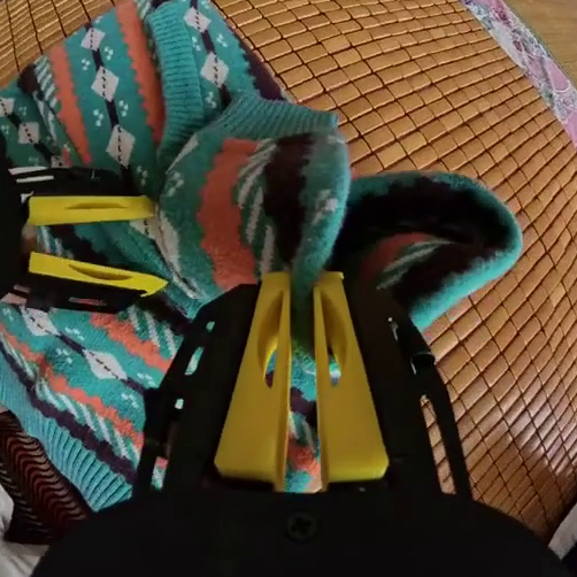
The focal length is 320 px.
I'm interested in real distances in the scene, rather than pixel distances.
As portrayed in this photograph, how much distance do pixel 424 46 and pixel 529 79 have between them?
285 millimetres

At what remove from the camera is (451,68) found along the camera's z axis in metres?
0.441

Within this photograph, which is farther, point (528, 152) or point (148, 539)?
point (528, 152)

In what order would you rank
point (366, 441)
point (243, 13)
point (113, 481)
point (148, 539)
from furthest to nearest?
point (243, 13), point (113, 481), point (366, 441), point (148, 539)

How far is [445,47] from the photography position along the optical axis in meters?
0.448

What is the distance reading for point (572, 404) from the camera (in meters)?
0.423

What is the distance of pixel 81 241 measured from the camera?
1.042 ft

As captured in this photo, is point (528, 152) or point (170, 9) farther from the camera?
point (528, 152)

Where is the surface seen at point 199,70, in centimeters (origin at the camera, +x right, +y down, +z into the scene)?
(-10.9, -25.7, 32.1)

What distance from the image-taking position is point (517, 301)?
1.365 feet

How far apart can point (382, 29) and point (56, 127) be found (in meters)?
0.520

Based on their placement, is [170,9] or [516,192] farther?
[516,192]

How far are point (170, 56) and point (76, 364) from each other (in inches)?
14.54

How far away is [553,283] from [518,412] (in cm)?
22.3

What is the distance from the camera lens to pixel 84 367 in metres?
0.302

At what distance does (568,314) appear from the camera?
1.426 ft

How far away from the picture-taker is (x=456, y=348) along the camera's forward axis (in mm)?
392

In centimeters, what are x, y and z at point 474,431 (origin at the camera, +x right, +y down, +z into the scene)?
(26.2, 20.7, 38.7)

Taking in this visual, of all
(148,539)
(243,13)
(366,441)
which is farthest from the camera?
(243,13)

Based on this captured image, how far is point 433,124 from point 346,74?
0.154m

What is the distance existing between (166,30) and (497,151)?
52.9 cm

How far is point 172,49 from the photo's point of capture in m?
0.310

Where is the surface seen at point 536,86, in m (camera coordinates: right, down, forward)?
(0.538, -0.435, 0.483)
